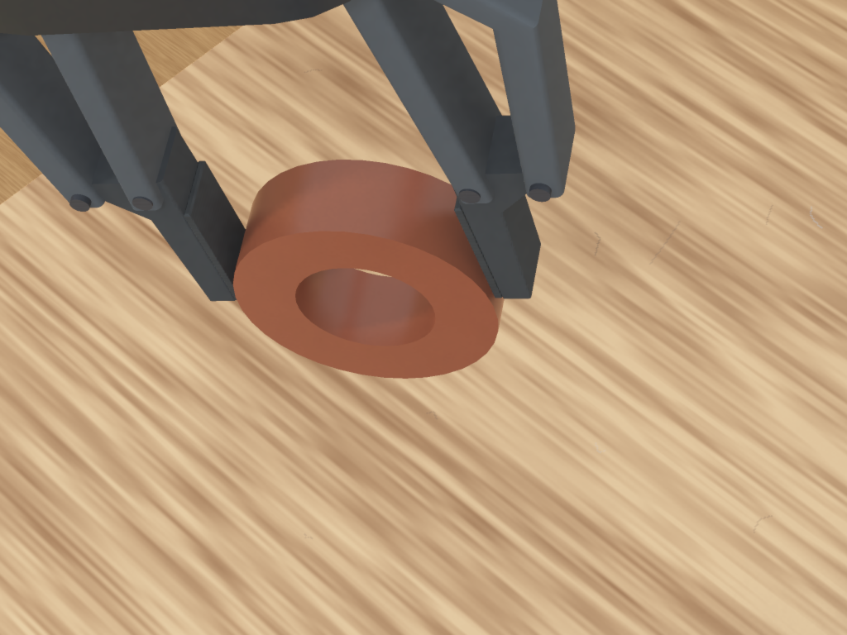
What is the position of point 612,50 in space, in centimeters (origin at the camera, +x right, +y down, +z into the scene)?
(7.0, -9.9, 92.1)

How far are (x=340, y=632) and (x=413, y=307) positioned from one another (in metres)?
0.235

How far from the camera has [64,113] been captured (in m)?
0.526

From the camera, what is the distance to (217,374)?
2.785 ft

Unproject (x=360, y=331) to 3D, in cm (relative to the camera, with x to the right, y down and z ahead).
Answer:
(-1.5, 0.3, 56.9)

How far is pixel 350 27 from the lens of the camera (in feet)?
3.100

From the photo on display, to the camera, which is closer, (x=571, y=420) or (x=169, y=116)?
(x=169, y=116)

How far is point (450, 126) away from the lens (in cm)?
48.8

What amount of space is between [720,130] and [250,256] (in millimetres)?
379

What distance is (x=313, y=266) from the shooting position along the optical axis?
542 millimetres

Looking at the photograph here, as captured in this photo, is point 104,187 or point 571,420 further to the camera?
point 571,420

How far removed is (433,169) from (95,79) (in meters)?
0.405

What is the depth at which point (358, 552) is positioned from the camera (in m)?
0.797

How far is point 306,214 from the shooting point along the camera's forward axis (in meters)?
0.534

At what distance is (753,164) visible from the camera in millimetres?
878

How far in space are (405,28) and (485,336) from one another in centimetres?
10.6

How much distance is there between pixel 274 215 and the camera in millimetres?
541

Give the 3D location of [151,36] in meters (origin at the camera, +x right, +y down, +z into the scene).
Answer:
(-0.252, -0.260, 2.290)

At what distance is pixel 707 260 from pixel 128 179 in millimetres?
367

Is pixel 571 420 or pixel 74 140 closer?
pixel 74 140

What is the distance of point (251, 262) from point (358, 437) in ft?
0.936
